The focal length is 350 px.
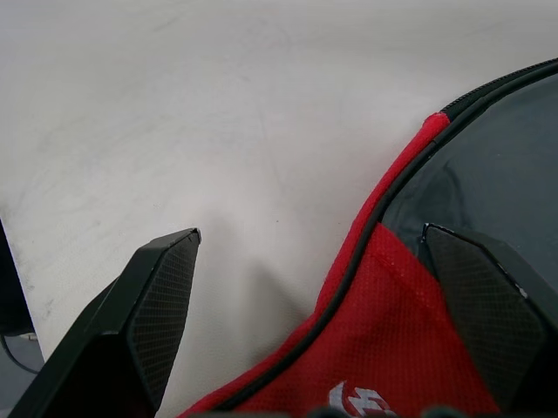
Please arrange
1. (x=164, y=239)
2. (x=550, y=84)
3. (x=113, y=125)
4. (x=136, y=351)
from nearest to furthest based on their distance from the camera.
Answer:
(x=136, y=351), (x=164, y=239), (x=550, y=84), (x=113, y=125)

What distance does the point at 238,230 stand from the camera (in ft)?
0.43

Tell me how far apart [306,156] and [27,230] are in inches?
4.74

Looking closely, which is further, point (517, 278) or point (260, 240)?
point (260, 240)

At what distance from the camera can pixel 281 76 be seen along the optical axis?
166 mm

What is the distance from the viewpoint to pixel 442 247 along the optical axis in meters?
0.09

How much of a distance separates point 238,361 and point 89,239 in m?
0.08

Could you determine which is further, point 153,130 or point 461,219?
point 153,130

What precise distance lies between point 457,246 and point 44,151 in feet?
0.59

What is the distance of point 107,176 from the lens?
153 mm

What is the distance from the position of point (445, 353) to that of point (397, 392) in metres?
0.02

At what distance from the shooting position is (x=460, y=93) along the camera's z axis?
0.466 ft

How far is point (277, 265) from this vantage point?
0.399 feet

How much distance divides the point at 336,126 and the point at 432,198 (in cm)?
5.3

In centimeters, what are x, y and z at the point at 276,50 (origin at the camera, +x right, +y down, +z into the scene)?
(0.2, -8.1, 17.4)

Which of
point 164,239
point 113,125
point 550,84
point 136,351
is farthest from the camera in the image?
point 113,125

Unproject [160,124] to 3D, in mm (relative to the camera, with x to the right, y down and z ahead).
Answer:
(-54, -40, 164)

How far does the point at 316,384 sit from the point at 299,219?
0.195 ft

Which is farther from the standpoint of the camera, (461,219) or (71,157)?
(71,157)

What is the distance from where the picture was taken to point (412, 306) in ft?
0.30

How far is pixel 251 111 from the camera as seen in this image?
15.9 centimetres

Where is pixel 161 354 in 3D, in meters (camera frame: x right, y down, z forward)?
(-0.024, 0.031, 0.072)

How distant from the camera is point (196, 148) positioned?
0.505 feet
